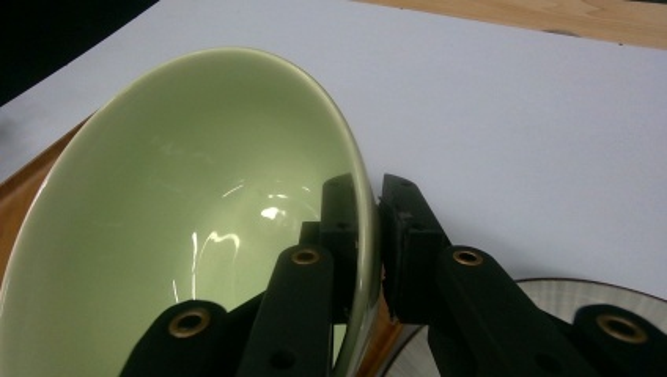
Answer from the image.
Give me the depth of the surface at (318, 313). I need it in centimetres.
about 5.6 centimetres
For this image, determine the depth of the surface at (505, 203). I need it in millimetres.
about 217 millimetres
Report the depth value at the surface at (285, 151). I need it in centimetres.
about 16.6 centimetres
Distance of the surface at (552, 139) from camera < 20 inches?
yes
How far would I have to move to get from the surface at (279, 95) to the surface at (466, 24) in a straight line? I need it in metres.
about 0.275 metres
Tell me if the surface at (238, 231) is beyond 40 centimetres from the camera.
no
